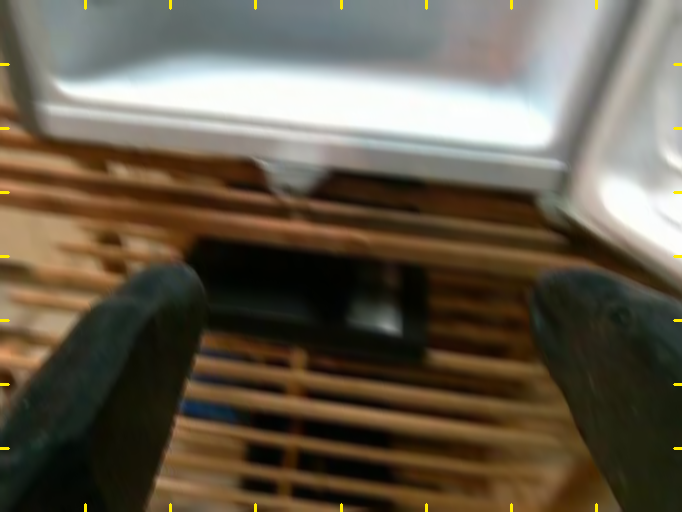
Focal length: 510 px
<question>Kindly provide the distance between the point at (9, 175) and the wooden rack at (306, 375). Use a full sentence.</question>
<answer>The estimated distance from the wooden rack at (306, 375) to the point at (9, 175) is 0.284 m.</answer>
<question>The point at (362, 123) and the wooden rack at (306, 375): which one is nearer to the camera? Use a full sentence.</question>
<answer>For the point at (362, 123) versus the wooden rack at (306, 375), closer to the camera is the point at (362, 123).</answer>
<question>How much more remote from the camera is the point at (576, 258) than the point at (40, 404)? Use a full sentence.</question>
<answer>The depth of the point at (576, 258) minus the depth of the point at (40, 404) comes out to 0.278 m.</answer>
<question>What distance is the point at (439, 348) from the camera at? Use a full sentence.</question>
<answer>The range from the camera to the point at (439, 348) is 0.521 m.</answer>
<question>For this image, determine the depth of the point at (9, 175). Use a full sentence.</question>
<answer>The camera's distance to the point at (9, 175) comes out to 0.354 m.</answer>
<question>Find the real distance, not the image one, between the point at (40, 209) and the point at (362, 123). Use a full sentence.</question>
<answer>The distance of the point at (40, 209) from the point at (362, 123) is about 0.228 m.</answer>
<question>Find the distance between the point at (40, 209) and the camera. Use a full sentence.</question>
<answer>The estimated depth of the point at (40, 209) from the camera is 0.338 m.</answer>
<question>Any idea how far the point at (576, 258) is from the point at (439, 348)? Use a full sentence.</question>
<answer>The estimated distance from the point at (439, 348) to the point at (576, 258) is 0.214 m.</answer>
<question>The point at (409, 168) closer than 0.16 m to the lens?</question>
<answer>no</answer>
